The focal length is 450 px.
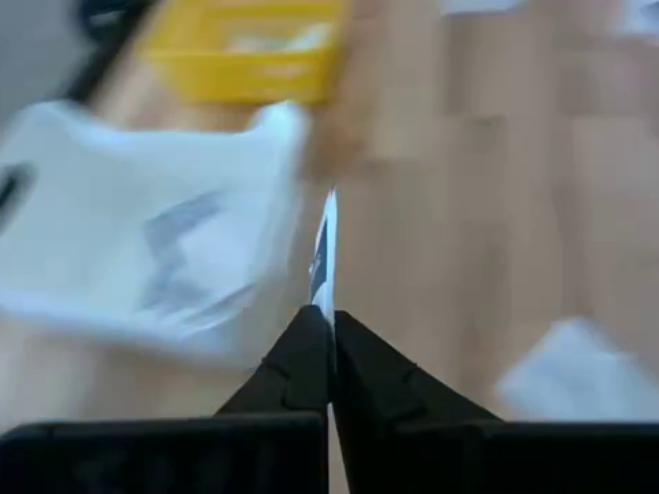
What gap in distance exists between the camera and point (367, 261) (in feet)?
0.905

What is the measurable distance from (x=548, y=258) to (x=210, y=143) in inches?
8.33

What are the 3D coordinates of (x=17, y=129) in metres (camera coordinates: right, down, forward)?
(-0.200, -0.075, 0.267)

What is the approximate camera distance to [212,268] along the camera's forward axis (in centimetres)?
27.5

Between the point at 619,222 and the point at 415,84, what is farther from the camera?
the point at 415,84

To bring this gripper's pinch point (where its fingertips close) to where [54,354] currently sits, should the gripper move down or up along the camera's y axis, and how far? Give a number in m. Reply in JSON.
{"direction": "down", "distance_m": 0.048}

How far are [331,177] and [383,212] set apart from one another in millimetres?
47

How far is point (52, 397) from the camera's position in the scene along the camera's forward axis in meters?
0.250

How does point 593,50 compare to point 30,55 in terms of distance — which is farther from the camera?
point 30,55

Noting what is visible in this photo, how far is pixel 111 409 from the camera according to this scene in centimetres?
24.3

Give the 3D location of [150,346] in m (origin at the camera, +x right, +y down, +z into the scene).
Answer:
(-0.106, 0.059, 0.253)

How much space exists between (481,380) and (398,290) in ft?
0.212

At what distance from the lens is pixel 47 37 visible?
225.4 centimetres

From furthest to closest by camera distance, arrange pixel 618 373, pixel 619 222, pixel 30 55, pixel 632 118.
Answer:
1. pixel 30 55
2. pixel 632 118
3. pixel 619 222
4. pixel 618 373

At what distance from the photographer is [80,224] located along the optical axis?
0.310m

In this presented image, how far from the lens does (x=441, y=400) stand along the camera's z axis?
66 millimetres

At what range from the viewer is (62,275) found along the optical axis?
29.1 cm

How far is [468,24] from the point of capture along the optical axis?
38.6cm

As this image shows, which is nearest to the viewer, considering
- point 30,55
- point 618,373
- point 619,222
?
point 618,373

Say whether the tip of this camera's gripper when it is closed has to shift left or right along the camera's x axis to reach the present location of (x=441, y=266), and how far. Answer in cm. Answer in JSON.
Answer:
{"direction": "right", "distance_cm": 6.5}

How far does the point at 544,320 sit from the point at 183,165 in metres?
0.240

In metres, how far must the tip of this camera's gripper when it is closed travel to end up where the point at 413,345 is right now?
0.146

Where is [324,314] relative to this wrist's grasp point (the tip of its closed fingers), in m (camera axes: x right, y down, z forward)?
(-0.002, -0.005, -0.009)

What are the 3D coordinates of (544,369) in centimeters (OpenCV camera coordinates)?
(10.7, 6.1, 23.0)

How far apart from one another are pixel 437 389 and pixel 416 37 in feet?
1.242

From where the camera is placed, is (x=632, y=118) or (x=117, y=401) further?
(x=632, y=118)

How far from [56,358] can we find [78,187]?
121mm
